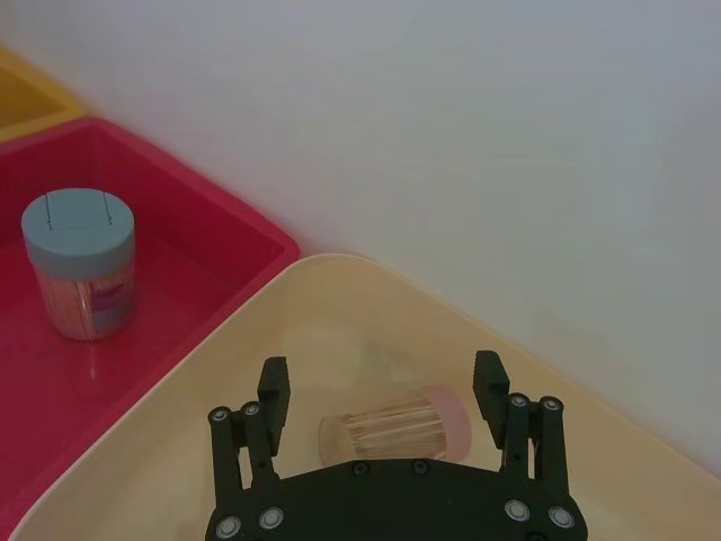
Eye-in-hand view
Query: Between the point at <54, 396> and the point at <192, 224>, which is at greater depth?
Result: point at <192, 224>
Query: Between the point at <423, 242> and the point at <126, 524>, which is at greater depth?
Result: point at <423, 242>
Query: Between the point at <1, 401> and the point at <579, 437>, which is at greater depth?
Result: point at <579, 437>
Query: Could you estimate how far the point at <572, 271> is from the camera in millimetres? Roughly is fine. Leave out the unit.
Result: 226
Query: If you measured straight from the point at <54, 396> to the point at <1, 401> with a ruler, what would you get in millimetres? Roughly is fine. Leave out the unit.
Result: 23
